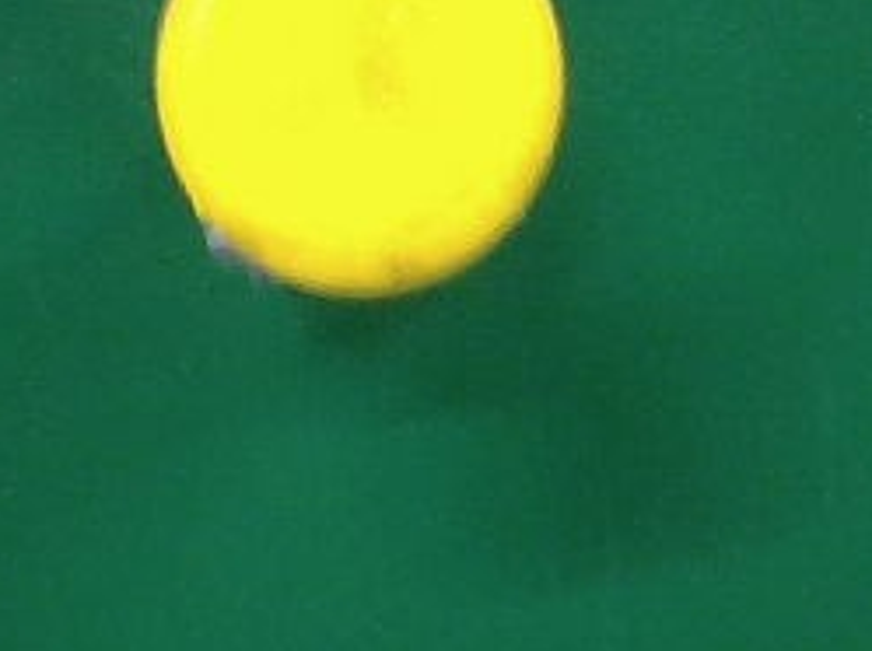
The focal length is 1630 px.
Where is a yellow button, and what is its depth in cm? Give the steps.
Position in the image: (355, 36)
Edges: (159, 78), (562, 78)
Apparent span = 562 - 159 = 403 px
Physical span ≈ 4.7 cm
Distance from the camera = focal length · physical span / apparent span = 1630 · 4.7 / 403 = 19.0 cm
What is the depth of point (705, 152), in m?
0.224
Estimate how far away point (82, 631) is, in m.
0.234
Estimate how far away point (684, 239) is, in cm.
22.5
